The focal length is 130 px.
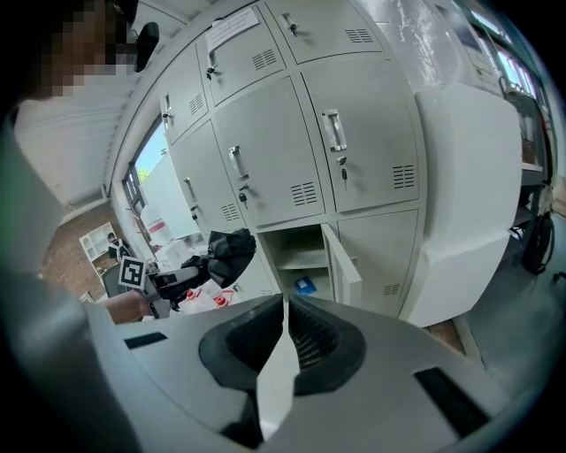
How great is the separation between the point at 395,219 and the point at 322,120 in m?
0.360

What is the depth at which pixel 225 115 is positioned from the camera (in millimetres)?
343

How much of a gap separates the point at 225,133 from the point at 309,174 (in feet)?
1.025

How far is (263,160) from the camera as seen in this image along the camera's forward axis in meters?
0.383

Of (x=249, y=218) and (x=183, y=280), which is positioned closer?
(x=183, y=280)

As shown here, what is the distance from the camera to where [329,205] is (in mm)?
391

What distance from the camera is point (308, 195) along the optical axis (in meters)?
0.396

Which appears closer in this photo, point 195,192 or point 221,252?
point 221,252

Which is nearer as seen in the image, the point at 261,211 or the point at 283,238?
the point at 261,211

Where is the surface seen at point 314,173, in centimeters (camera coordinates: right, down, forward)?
(8.3, -15.6, 36.4)

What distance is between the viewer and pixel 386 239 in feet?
1.248

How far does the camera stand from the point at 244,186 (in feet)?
1.367

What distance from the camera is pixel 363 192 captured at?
0.343 meters

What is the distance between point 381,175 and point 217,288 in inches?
47.40

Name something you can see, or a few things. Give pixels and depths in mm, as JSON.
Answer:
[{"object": "open locker", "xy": [301, 251], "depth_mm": 710}]

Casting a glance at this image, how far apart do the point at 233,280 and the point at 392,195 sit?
0.495 metres

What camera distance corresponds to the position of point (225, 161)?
16.39 inches

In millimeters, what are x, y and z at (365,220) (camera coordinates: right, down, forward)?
(247, -23, 377)
